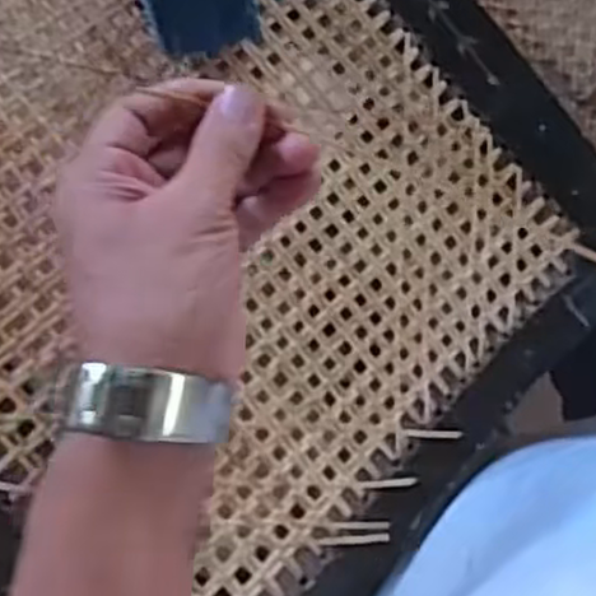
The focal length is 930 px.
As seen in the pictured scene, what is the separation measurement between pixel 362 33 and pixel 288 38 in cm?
4.3

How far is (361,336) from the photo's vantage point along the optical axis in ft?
1.628

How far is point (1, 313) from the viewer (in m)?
0.437

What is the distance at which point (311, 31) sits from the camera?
0.502m

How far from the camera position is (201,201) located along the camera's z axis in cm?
36.0

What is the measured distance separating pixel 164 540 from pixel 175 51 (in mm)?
241

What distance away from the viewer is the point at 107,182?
1.213 feet

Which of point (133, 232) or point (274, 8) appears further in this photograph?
point (274, 8)

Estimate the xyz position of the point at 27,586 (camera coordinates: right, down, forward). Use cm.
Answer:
(-8.8, 9.4, 34.2)

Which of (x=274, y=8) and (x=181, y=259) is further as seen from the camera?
(x=274, y=8)

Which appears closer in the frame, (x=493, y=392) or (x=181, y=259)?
(x=181, y=259)

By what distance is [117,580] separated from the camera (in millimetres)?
335

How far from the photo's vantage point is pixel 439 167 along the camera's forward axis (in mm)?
516

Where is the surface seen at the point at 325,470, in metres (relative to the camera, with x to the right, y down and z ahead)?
(0.015, 0.083, 0.476)

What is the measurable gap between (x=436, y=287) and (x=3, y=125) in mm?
235

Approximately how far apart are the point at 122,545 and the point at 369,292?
8.21 inches

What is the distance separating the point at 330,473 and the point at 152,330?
0.168 meters

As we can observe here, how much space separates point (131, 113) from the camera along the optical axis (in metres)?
0.390

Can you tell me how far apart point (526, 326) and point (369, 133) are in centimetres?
14.3

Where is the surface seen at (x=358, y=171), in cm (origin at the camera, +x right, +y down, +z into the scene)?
(3.3, -6.9, 50.3)

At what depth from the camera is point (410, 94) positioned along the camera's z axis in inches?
20.26
